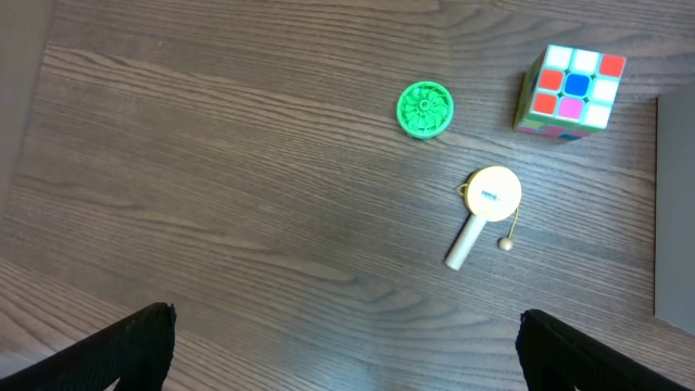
In gripper coordinates, the offset from the fingertips to the round green toy at (425,111) is 7.0 cm right, 0.0 cm up and 25.3 cm forward.
From the end effector fingertips to the handle at (467,241) it is 25.0 cm.
The separation between the fingertips and the colorful cube at (571,91) measures 26.8 cm.
